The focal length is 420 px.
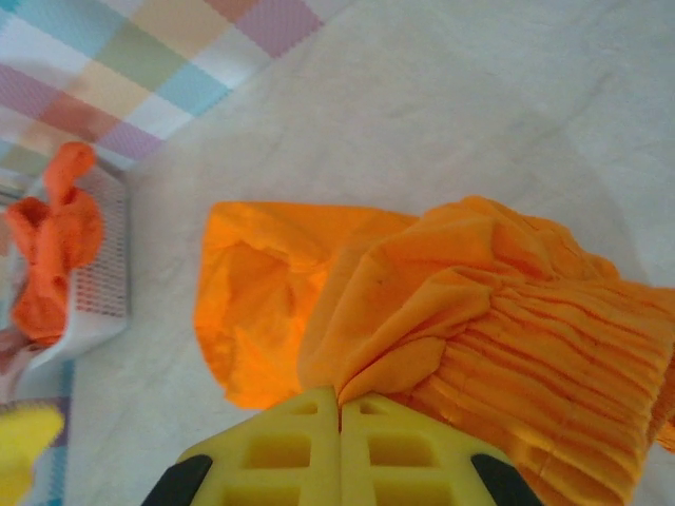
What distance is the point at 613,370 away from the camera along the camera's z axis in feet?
0.312

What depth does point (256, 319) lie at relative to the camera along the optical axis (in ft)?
1.360

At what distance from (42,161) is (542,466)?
881 millimetres

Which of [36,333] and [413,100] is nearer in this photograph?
[413,100]

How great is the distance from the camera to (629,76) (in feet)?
1.028

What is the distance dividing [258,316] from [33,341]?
45.4 cm

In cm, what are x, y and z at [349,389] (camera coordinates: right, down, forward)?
(0.3, 2.8, 8.4)

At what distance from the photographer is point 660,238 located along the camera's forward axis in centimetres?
28.1

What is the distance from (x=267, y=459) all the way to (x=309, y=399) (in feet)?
0.048

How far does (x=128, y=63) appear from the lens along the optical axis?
55.6 cm

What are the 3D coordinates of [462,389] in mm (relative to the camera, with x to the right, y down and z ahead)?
(30, 31, 95)

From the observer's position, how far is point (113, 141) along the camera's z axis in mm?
701

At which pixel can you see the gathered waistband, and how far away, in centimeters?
[496, 306], 10.2 centimeters

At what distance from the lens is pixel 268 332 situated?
395 millimetres

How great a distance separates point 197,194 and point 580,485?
0.607 meters

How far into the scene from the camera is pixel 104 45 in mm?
527

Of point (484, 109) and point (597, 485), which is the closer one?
point (597, 485)
